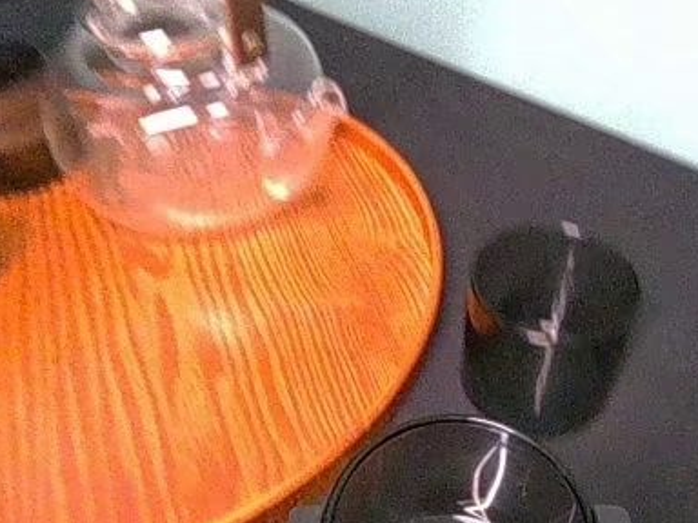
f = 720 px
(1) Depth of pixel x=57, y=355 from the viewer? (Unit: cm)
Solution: Around 32.4 cm
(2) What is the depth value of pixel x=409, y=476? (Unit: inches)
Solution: Around 7.6 in
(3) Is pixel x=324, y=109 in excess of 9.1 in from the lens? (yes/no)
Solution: Yes
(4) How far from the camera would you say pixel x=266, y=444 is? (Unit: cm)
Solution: Around 28.0 cm
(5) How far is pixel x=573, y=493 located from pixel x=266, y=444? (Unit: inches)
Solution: Around 5.5 in
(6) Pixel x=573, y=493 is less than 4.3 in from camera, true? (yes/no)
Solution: No
